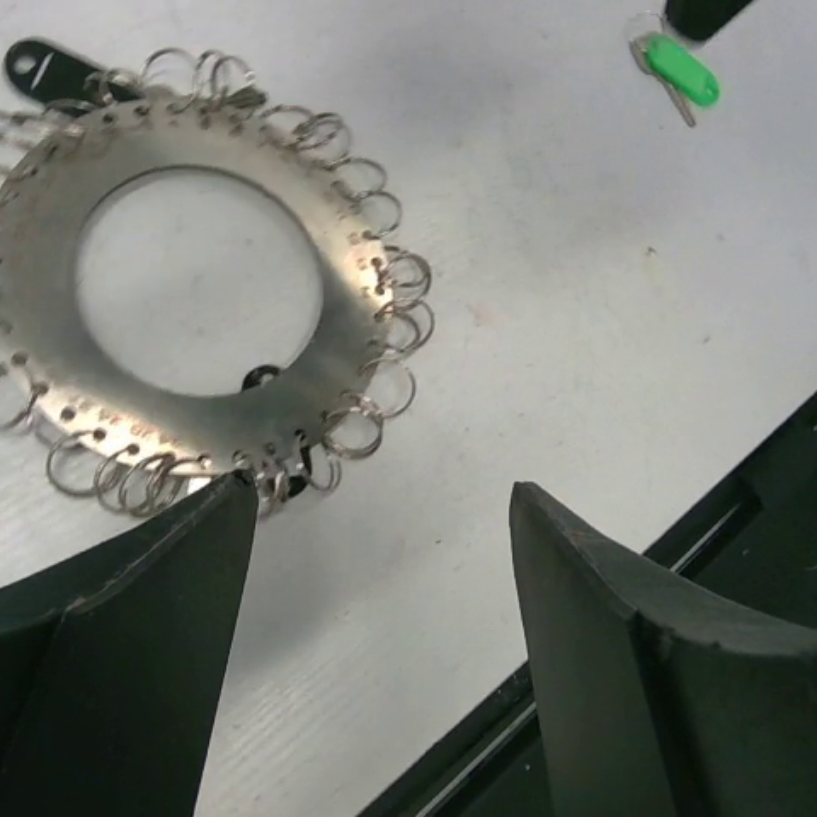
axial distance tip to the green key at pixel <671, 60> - 27.4cm.
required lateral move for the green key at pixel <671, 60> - Right.
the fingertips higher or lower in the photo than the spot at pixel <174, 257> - Lower.
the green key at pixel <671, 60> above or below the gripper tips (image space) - Above.
